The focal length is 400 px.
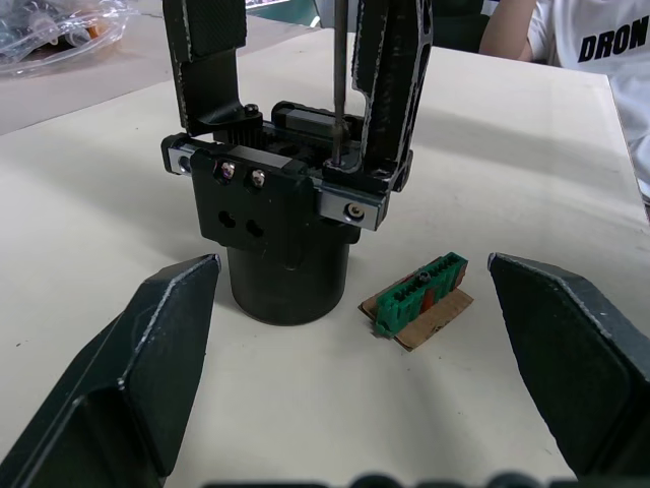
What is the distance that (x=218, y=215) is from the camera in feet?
0.39

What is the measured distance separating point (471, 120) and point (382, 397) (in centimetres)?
28.2

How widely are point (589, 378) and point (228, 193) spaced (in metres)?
0.09

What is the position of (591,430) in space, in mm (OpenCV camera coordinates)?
(44, 31, 65)

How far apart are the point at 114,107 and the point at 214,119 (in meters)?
0.23

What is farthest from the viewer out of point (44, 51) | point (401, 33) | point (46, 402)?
point (44, 51)

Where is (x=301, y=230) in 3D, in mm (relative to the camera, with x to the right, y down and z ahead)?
(-7, -4, 113)

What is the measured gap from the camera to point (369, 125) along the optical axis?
4.00 inches

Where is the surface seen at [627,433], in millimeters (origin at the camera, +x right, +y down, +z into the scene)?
(46, 29, 60)

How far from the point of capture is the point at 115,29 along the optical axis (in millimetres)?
420

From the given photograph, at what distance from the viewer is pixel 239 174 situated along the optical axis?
0.11 meters

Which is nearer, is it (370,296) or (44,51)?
(370,296)

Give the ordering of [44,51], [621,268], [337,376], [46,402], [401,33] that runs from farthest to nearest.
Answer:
[44,51], [621,268], [337,376], [401,33], [46,402]

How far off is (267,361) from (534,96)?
0.41 m

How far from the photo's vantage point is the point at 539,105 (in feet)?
1.27

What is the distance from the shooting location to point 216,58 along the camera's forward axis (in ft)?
0.42

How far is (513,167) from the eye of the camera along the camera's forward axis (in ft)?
0.90

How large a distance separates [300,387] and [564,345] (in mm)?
85

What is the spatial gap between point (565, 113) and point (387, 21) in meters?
0.37

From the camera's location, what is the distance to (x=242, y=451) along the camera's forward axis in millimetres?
115

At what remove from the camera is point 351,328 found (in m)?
0.15

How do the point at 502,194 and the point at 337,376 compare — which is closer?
the point at 337,376

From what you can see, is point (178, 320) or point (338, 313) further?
point (338, 313)
